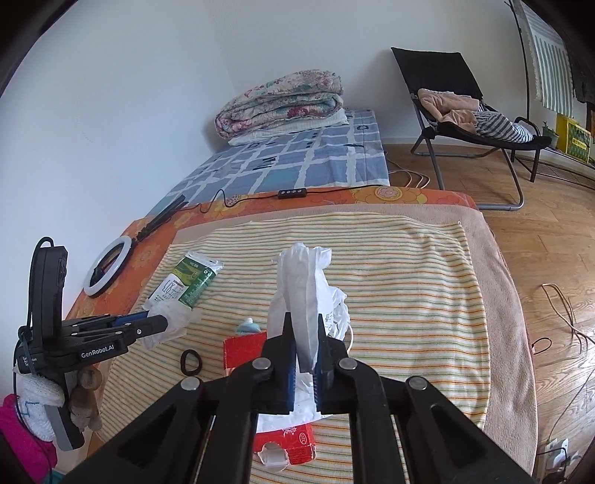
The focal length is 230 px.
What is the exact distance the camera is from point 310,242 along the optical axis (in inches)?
14.57

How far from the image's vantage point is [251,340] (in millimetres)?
245

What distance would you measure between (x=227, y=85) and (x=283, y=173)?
4.263ft

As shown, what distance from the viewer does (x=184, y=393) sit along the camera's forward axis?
6.1 cm

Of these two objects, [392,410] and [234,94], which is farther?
[234,94]

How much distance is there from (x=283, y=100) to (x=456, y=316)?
1219 mm

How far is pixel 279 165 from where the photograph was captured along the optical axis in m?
0.778

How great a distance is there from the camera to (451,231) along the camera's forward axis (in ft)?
1.043

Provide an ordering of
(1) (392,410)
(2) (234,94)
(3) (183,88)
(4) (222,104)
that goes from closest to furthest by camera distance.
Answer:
1. (1) (392,410)
2. (3) (183,88)
3. (4) (222,104)
4. (2) (234,94)

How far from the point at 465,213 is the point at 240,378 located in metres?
0.445

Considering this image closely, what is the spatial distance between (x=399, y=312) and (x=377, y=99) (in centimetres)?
162.4

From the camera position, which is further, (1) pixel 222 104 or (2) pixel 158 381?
(1) pixel 222 104

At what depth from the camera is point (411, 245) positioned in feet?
1.038

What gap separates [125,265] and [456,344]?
0.777 m

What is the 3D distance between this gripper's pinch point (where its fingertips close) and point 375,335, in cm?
15.1

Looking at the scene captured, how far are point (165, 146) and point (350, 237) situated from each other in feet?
3.642

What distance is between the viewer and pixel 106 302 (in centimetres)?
44.5

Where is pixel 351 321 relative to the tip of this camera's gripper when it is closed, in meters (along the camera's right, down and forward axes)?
(0.061, 0.038, 0.130)

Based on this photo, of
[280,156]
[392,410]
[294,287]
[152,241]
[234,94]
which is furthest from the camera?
[234,94]

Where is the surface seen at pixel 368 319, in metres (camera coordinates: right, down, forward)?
(0.082, 0.071, 0.256)

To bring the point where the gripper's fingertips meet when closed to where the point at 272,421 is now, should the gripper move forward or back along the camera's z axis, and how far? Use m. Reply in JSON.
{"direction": "forward", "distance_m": 0.042}

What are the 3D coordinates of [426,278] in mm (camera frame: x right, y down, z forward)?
(170, 26, 271)

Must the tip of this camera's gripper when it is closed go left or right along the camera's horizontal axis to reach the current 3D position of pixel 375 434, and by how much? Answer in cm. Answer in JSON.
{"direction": "right", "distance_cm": 1.9}

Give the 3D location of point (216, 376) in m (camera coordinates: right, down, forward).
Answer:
(-0.103, 0.147, 0.247)

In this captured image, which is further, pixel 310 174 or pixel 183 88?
pixel 183 88

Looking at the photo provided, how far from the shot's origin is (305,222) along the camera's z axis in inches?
15.86

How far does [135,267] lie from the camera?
514 mm
